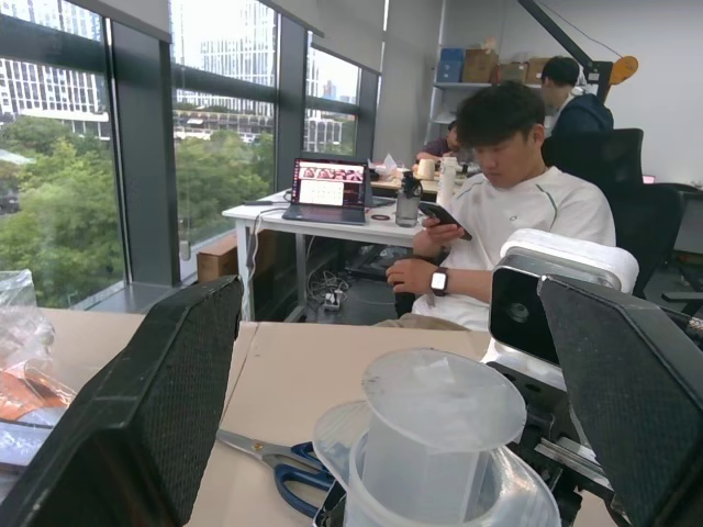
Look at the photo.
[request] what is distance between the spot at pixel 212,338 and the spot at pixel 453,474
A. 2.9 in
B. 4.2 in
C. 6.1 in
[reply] A.
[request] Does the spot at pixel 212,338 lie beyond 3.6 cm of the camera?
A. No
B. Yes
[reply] B.
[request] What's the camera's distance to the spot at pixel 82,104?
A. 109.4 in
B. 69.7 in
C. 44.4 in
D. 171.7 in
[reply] C.
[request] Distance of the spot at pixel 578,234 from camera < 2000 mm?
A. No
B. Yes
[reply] B.
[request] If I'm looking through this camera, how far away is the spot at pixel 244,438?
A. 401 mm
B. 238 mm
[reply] A.
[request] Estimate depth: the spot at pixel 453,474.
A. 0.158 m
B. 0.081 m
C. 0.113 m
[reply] C.
